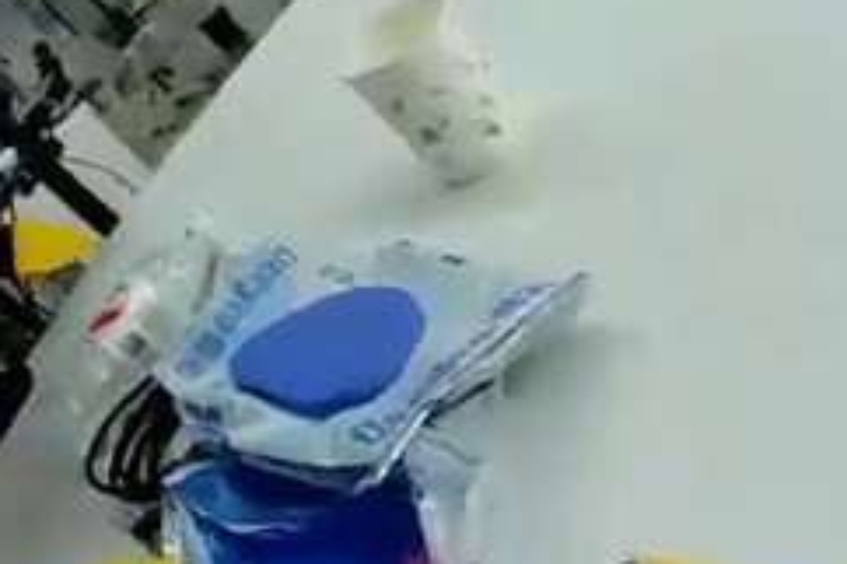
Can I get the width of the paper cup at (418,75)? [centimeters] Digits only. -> 5.3
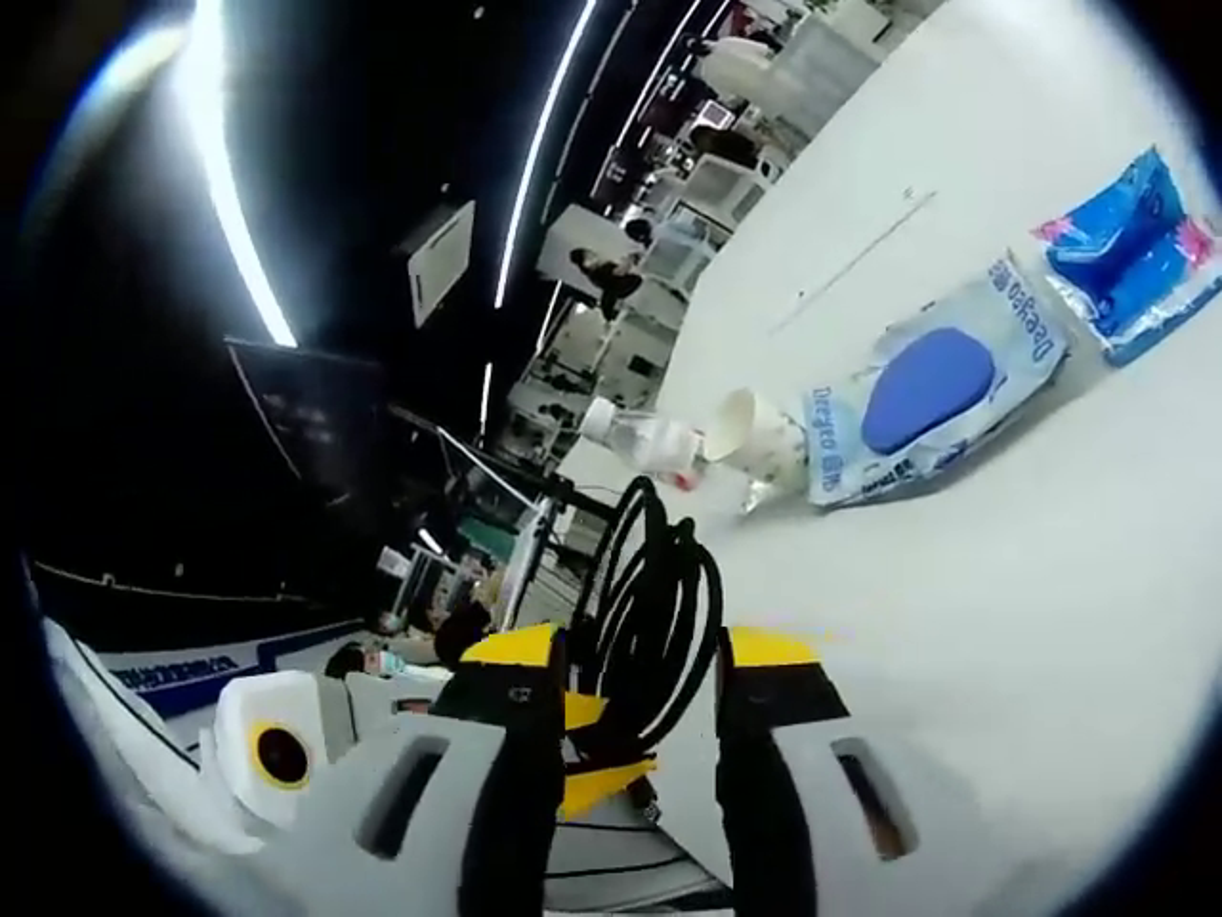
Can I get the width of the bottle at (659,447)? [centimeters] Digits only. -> 5.0
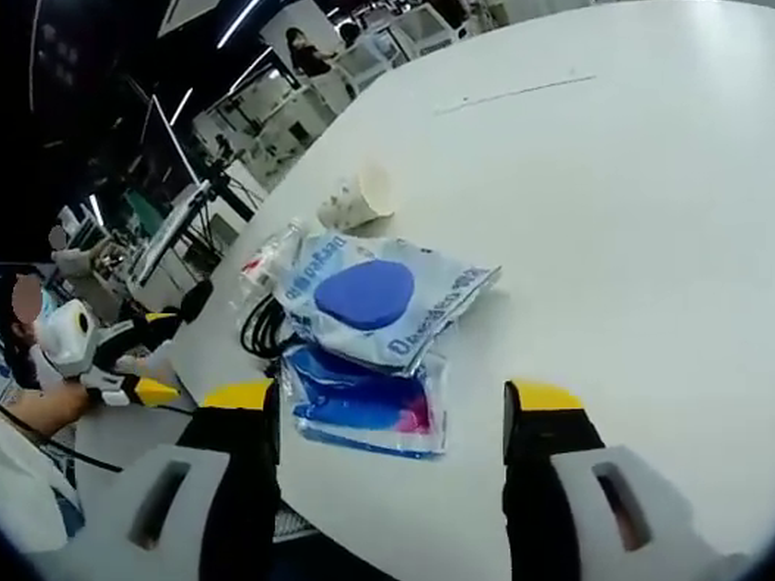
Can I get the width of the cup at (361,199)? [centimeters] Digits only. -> 5.3
